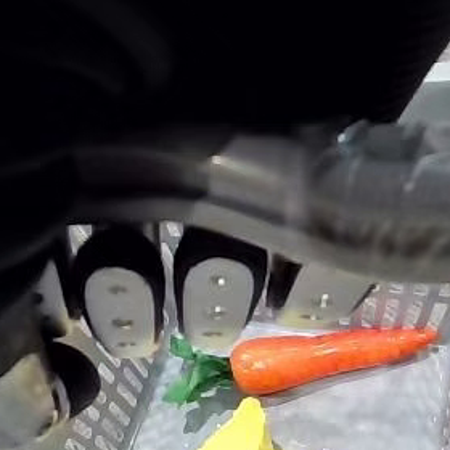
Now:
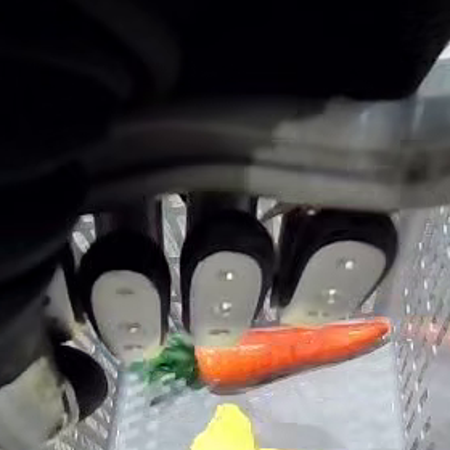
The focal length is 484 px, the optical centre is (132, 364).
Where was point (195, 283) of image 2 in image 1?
on the gripper
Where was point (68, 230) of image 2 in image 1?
on the gripper
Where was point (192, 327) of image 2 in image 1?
on the gripper
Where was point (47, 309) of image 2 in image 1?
on the gripper
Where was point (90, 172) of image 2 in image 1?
on the gripper
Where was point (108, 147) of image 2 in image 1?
on the gripper
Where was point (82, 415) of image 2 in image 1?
on the gripper
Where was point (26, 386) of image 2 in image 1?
on the gripper
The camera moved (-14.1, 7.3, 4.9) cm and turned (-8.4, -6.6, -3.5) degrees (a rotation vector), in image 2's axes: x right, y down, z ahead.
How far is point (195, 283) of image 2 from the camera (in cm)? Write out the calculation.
Same point in image 1: it moves with the camera, so can't triangulate
Depth ~ 9.0 cm
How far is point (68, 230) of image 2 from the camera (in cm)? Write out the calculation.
Same point in image 1: it moves with the camera, so can't triangulate
Depth ~ 6.3 cm
